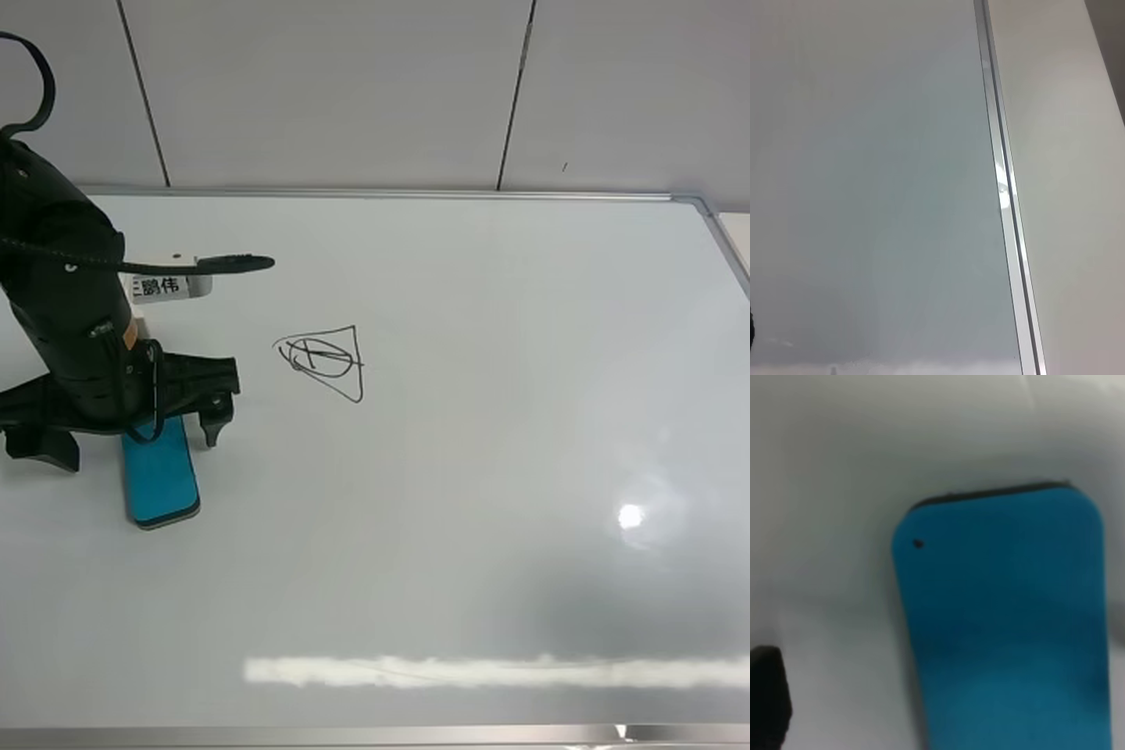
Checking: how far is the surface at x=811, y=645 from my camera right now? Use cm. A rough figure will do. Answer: About 14 cm.
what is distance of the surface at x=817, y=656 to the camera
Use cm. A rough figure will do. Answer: 14 cm.
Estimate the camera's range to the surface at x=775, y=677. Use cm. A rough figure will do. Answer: Around 9 cm.
